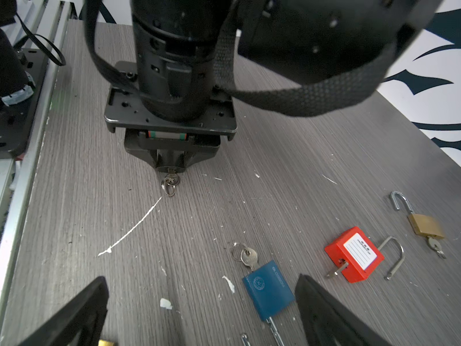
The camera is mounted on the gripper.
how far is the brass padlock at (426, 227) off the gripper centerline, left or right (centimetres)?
right by 30.8 centimetres
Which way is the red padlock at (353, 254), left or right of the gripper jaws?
right
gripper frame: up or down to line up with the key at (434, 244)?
down
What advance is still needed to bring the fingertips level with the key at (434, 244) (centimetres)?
12.6 centimetres
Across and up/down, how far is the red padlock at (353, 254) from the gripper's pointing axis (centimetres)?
right by 16.2 centimetres, down by 7.6 centimetres
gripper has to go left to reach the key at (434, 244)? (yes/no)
no
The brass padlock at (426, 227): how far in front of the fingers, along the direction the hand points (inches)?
5.6 inches
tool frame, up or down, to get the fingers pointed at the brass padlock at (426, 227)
down
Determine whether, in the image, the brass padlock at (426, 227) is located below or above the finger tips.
above
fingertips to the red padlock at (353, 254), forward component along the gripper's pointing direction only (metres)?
0.086 metres
